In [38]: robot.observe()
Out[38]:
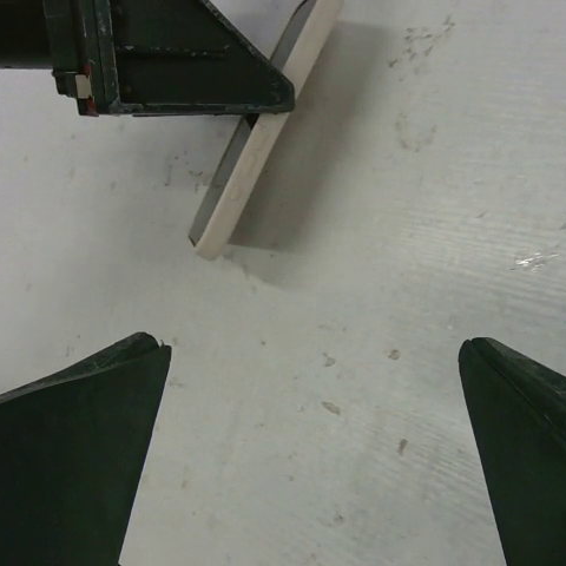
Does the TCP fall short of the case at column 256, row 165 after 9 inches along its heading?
Nope
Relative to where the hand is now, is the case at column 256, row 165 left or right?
Left
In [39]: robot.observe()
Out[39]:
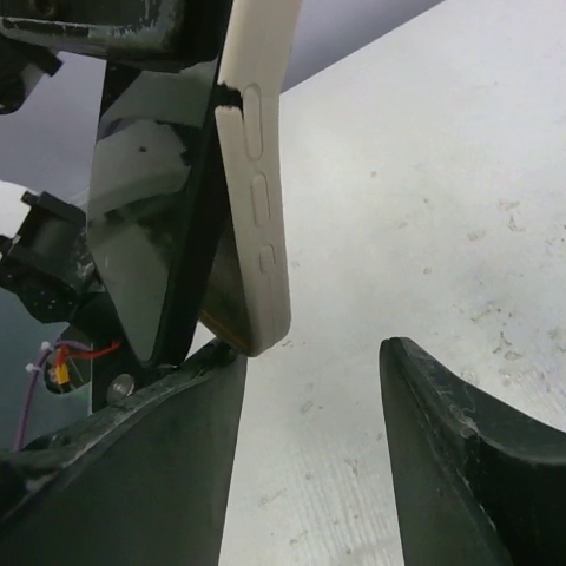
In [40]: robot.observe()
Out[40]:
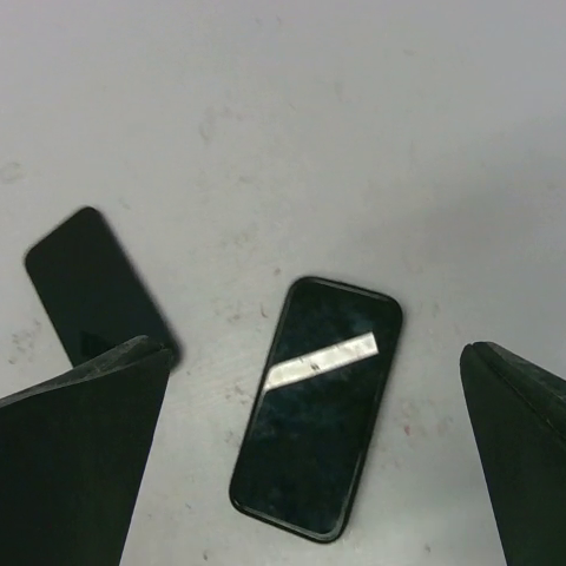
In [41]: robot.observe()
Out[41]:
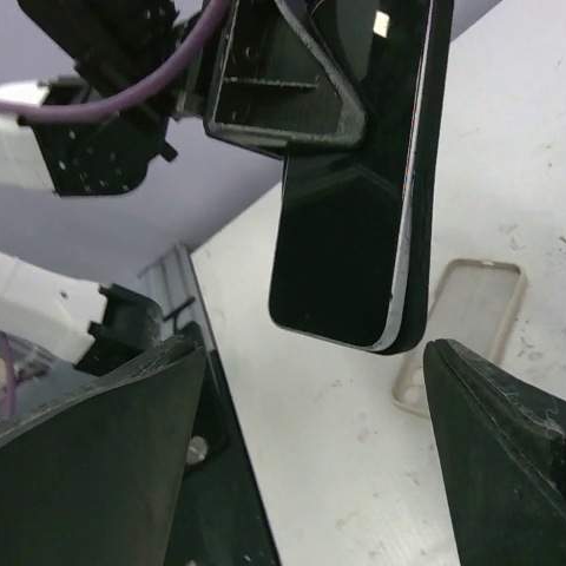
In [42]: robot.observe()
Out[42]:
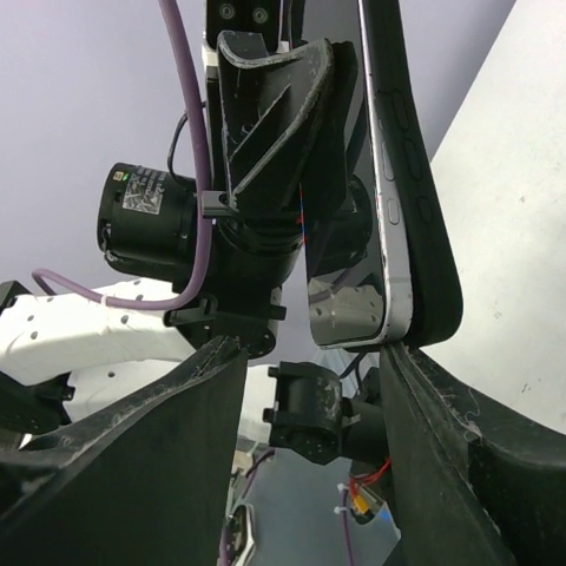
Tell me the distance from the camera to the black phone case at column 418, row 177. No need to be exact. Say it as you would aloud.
Five inches
